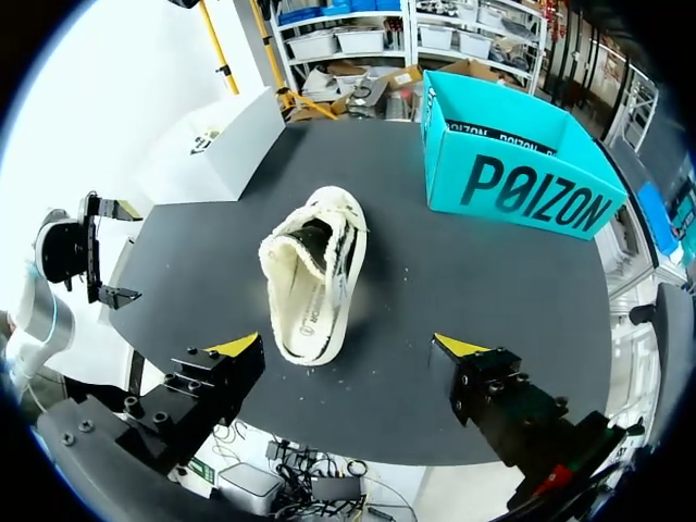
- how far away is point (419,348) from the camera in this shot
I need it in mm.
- Looks like 264 mm.
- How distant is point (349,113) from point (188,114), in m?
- About 1.387 m.
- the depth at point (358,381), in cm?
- Maybe 25.6 cm.
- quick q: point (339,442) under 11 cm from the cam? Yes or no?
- no
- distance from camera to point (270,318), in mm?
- Somewhere near 309 mm.
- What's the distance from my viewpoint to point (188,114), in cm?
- 52.0 cm from the camera.
